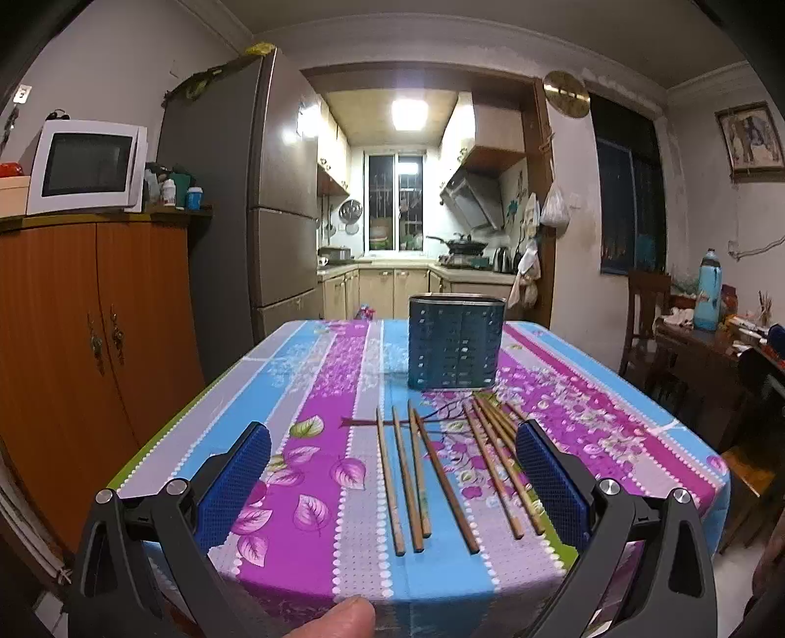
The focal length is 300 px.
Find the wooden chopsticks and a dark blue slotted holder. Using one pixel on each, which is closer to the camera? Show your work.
Wooden chopsticks: pixel (440, 471), depth ≈ 28.3 cm
Dark blue slotted holder: pixel (457, 340), depth ≈ 44.0 cm
Depths: 28.3 < 44.0
Closer to the camera: wooden chopsticks
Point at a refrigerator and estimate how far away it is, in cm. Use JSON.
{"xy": [255, 197], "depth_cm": 87.3}
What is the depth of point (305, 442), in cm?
33.3
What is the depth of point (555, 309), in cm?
158.2
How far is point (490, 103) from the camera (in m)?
1.511
